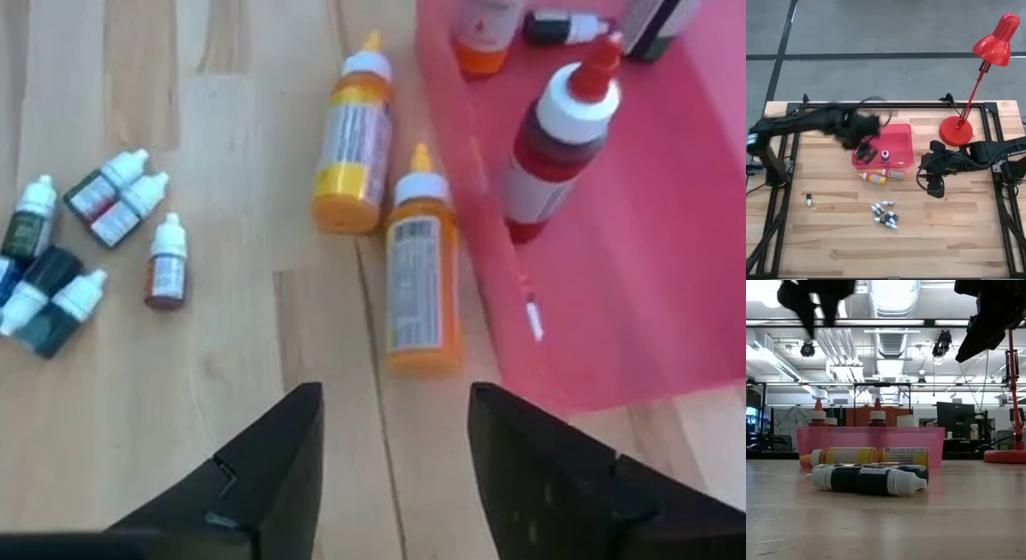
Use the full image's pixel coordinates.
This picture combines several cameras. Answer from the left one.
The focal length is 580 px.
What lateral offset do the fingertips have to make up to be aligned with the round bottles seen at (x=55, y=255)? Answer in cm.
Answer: 15.3 to the left
